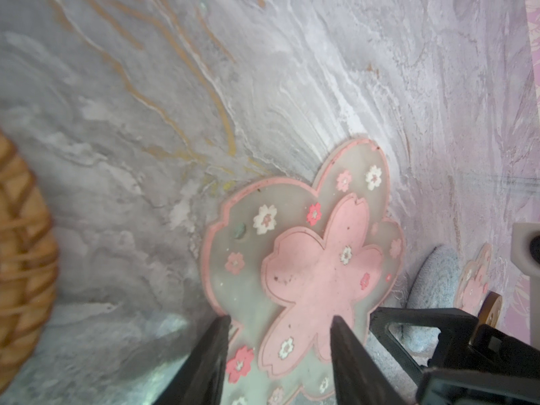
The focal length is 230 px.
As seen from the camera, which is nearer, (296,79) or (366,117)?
(296,79)

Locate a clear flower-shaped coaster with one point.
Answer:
[309,265]

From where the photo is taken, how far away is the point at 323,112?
0.105 metres

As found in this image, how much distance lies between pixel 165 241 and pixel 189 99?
45 mm

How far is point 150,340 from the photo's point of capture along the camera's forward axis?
0.275 feet

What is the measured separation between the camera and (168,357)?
0.291 feet

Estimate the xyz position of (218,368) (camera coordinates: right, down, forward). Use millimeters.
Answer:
(-18, 55, 82)

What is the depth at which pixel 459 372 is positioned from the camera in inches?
3.95

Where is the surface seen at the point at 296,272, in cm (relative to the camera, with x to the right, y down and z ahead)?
(1.4, 3.3, 11.4)

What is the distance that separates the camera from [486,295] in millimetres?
385

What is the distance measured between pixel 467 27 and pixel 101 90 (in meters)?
0.239

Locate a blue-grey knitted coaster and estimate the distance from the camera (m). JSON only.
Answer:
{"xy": [439, 274], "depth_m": 0.215}

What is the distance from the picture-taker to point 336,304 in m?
0.138

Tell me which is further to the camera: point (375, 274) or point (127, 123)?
point (375, 274)

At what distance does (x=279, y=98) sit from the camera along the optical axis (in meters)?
0.092

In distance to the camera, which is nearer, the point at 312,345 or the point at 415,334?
the point at 312,345

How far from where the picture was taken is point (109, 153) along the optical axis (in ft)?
0.218

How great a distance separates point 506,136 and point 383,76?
27.9cm

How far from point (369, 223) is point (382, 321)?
0.247ft

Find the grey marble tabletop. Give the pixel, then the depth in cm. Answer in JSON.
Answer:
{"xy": [203, 88], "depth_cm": 7.6}

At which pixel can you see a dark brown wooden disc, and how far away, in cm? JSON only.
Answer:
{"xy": [491, 308], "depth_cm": 37.4}
